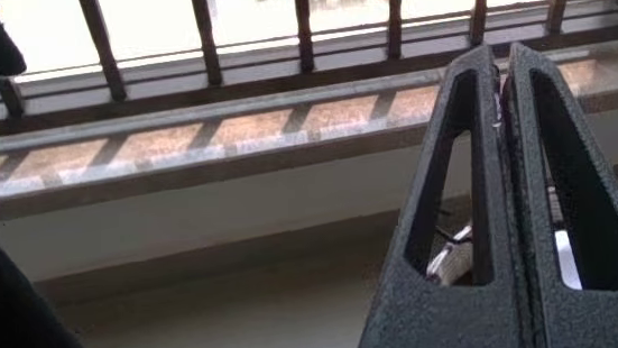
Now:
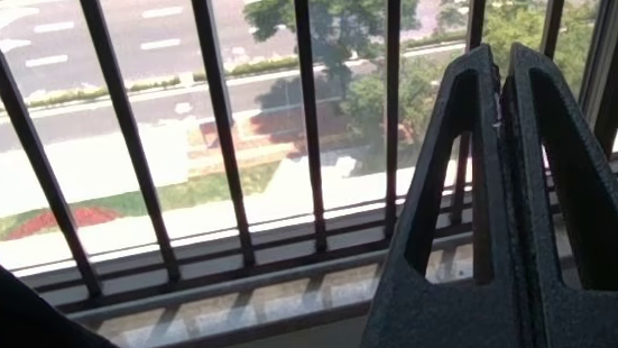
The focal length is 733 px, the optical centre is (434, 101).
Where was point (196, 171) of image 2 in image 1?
hidden
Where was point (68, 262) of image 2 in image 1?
hidden
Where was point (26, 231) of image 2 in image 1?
hidden
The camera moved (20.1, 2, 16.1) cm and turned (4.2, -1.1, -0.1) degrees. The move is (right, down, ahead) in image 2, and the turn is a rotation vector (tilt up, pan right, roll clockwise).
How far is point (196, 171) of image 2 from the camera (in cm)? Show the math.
Match in image 1: hidden, so can't triangulate
Depth ≈ 114.7 cm
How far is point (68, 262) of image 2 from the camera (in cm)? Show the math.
Match in image 1: hidden, so can't triangulate
Depth ≈ 118.5 cm
